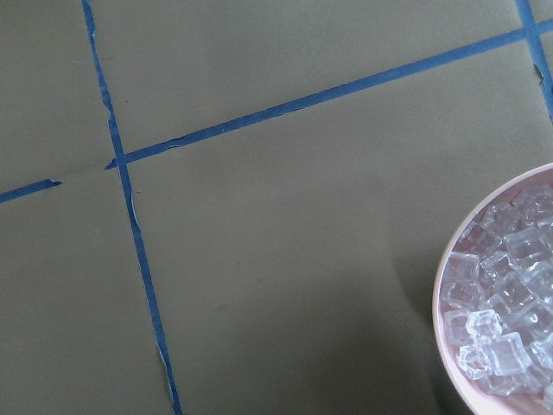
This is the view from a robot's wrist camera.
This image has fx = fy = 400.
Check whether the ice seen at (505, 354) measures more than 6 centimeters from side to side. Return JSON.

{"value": false}

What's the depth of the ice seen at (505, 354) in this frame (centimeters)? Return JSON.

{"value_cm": 28.7}

